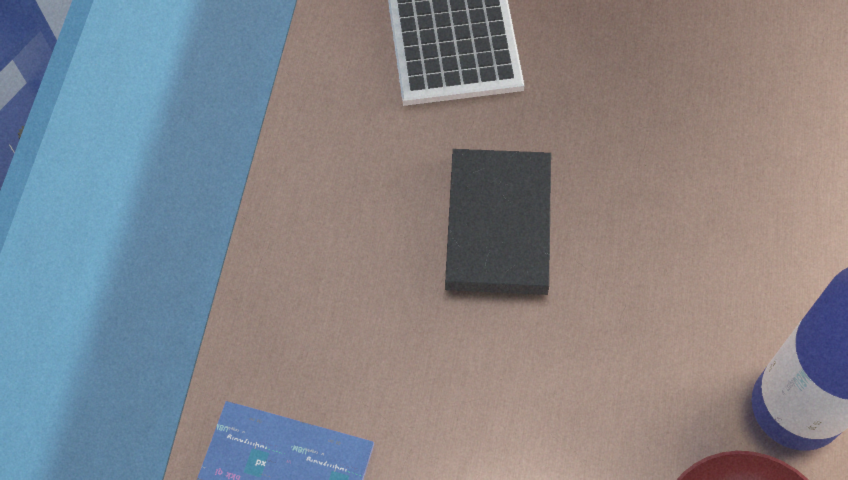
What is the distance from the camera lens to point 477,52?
125.2 cm

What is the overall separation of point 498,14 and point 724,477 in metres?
0.543

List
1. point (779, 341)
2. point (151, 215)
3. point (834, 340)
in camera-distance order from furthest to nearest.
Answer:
1. point (151, 215)
2. point (779, 341)
3. point (834, 340)

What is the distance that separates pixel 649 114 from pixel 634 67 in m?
0.060

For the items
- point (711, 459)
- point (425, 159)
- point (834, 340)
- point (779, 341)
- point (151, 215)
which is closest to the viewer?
point (834, 340)

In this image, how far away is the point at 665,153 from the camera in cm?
121.0

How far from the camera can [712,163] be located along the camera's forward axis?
1204 millimetres

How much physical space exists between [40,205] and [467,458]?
45.1 cm

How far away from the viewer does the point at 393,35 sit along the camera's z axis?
1266 millimetres

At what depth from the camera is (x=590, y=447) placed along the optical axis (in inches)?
42.57

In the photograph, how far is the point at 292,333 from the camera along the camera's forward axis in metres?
1.136

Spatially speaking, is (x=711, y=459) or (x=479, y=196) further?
(x=479, y=196)

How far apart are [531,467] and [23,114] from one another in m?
1.340

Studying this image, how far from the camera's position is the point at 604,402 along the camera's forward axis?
1.099 meters

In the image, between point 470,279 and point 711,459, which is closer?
point 711,459

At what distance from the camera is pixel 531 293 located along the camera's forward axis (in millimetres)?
1145

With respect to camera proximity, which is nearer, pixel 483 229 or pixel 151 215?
pixel 483 229

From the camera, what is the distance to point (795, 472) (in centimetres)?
102.4

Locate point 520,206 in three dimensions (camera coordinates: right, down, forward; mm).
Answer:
(96, -33, 1163)

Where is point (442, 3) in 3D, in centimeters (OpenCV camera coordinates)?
(2.0, -25.9, 127.6)

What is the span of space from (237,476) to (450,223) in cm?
31.8

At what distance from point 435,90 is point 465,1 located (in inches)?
4.69

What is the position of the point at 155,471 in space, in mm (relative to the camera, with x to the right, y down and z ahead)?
(-350, 302, 1519)
